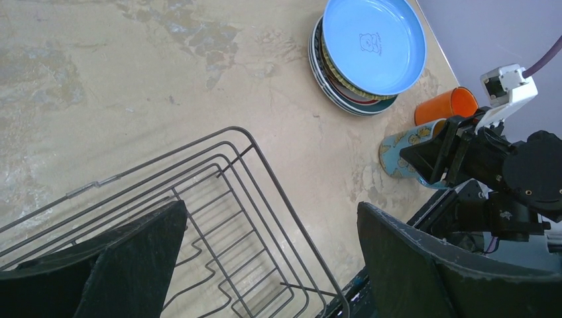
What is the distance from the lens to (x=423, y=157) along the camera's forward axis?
415 millimetres

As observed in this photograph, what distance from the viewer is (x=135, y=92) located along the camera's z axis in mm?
364

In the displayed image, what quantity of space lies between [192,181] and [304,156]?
178 mm

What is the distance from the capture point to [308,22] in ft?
1.690

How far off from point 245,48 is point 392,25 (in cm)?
26.6

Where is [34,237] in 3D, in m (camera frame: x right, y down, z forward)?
(-0.260, 0.080, 0.294)

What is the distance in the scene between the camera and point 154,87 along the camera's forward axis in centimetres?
37.6

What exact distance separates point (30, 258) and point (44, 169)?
0.092 m

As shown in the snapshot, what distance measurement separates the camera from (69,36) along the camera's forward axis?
34.2 centimetres

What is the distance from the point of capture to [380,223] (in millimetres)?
113

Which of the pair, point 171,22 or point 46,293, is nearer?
point 46,293

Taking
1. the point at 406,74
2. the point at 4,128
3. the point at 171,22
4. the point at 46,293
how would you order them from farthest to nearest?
the point at 406,74 > the point at 171,22 > the point at 4,128 > the point at 46,293

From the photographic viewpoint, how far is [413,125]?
1.938ft

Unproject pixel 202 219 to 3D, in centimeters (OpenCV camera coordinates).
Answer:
(-10.7, 7.7, 37.2)

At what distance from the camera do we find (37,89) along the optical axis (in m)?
0.318

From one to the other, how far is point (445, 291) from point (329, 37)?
448 millimetres

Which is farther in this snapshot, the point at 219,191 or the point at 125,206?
the point at 219,191

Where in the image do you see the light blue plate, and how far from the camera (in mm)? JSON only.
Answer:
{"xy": [374, 43], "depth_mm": 492}

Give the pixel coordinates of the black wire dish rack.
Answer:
(219, 165)
